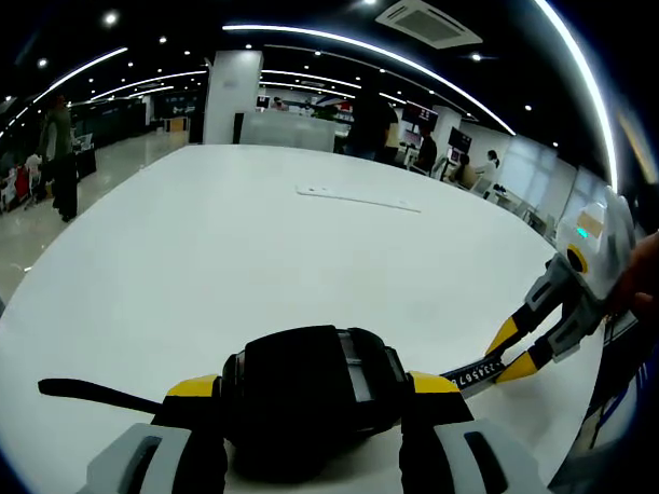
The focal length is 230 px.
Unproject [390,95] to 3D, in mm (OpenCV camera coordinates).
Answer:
(1859, -4602, 5637)

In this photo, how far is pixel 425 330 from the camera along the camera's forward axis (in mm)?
205

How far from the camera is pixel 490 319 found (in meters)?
0.24

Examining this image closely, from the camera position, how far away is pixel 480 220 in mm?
663

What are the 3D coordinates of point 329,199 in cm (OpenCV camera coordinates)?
(0.0, -9.6, 45.3)

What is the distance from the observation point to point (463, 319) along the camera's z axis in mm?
228

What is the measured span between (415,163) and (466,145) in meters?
1.69

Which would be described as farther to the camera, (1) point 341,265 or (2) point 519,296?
(2) point 519,296

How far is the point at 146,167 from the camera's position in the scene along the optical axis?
0.49 m

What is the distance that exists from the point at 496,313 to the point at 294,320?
0.905 feet

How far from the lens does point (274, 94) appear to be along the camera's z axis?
5.32 m

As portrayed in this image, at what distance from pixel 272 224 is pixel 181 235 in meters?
0.13

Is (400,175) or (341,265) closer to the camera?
(341,265)

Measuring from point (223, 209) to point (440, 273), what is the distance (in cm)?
34.3

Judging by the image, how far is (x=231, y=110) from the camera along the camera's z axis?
4.73 meters

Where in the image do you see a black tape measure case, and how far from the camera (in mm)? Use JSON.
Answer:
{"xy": [312, 393], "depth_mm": 66}

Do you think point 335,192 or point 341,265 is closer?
point 341,265

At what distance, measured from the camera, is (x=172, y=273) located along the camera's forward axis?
0.643 ft
